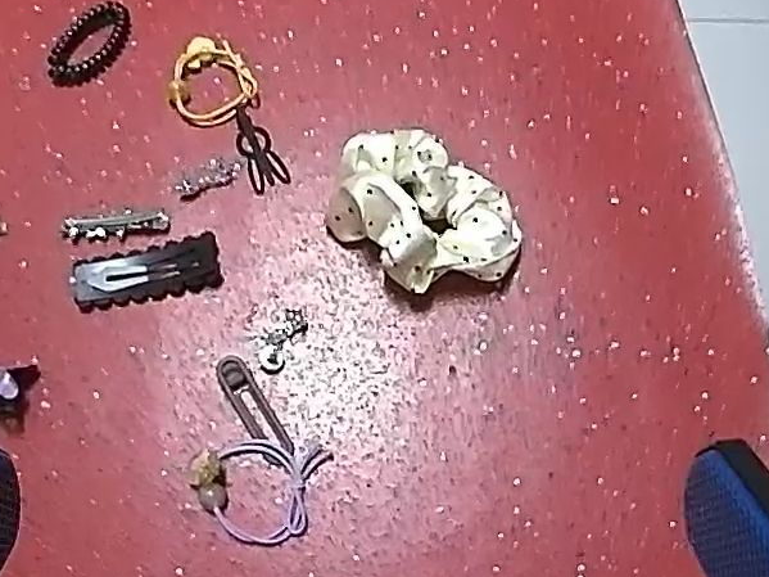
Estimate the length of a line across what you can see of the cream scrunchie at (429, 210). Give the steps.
True span ≈ 10.4 cm
Edge pixels: (341, 152), (502, 281)
Span in the image = √((502 − 341)² + (281 − 152)²) = 206 px
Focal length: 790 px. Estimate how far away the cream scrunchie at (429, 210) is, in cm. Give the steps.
Distance from the camera = focal length × true span / span in the image = 790 × 10.4 / 206 = 39.9 cm
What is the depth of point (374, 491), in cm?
36.1
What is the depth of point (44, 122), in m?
0.460
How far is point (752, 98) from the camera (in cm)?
111.2
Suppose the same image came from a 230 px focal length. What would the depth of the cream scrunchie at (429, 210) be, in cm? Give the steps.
Distance from the camera = focal length × true span / span in the image = 230 × 10.4 / 206 = 11.6 cm
